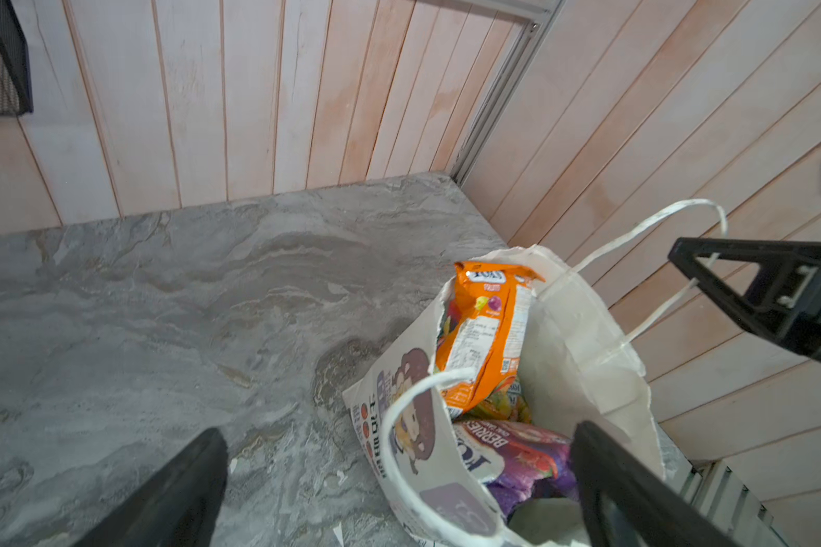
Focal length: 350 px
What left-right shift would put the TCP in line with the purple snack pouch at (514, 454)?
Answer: 8.2 cm to the right
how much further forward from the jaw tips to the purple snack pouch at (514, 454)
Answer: 9.7 cm
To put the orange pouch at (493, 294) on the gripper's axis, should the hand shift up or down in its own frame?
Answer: down
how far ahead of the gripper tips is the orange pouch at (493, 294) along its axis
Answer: 18.5 cm
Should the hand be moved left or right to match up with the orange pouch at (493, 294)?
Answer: right
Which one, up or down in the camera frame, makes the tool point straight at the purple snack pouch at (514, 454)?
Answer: down
